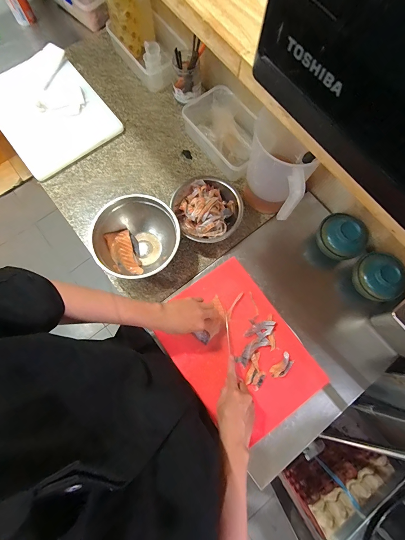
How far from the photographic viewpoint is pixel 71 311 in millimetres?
479

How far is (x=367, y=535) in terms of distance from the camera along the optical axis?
0.558 m

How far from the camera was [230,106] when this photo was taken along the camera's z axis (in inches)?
31.78

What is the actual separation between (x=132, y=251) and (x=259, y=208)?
0.381 meters

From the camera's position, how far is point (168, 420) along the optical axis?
385mm

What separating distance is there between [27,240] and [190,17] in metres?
1.960

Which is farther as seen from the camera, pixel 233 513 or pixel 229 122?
pixel 229 122

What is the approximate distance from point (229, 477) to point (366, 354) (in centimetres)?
49.8

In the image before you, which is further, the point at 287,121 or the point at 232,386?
the point at 232,386

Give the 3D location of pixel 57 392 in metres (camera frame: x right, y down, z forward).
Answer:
(-0.157, 0.132, 0.290)

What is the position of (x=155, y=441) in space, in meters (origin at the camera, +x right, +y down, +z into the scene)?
(-0.061, 0.221, 0.348)

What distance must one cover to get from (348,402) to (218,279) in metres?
0.430

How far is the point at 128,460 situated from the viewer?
299 mm

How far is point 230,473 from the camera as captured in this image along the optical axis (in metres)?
0.463

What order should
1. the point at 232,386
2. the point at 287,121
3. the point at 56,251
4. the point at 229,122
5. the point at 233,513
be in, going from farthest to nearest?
the point at 56,251 > the point at 229,122 > the point at 232,386 > the point at 233,513 > the point at 287,121

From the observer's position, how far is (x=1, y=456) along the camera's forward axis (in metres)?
0.203

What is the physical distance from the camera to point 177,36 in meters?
0.921

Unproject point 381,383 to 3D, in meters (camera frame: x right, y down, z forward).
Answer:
(0.489, 0.310, 0.734)

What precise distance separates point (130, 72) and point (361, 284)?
101.8 cm

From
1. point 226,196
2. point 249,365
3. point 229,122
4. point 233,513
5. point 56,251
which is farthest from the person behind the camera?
point 56,251

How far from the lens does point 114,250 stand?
27.95 inches

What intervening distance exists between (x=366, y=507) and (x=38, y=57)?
1.591 m

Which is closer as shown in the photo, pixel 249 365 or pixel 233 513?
pixel 233 513
